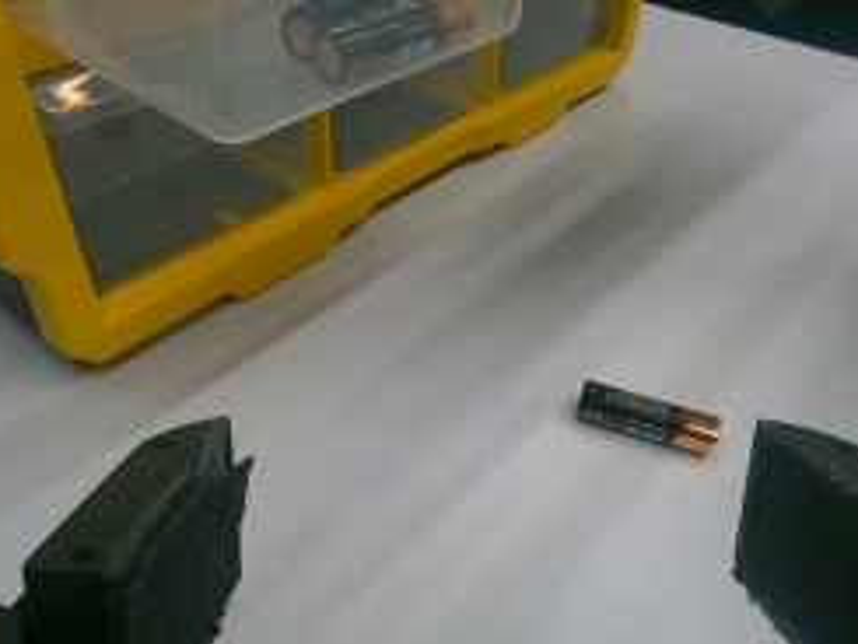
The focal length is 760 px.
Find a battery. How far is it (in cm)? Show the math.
Pixel: (674, 428)
Opposite edges: (579, 399), (721, 440)
Apparent span = sqrt((721 - 579)^2 + (440 - 399)^2) = 148 px
Actual span: about 5.1 cm
Depth = focal length * actual span / apparent span = 760 * 5.1 / 148 = 26.2 cm
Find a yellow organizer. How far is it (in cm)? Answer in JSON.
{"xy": [141, 218], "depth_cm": 27.3}
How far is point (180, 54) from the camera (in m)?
0.169
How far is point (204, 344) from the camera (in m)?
0.300
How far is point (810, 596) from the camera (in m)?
0.088
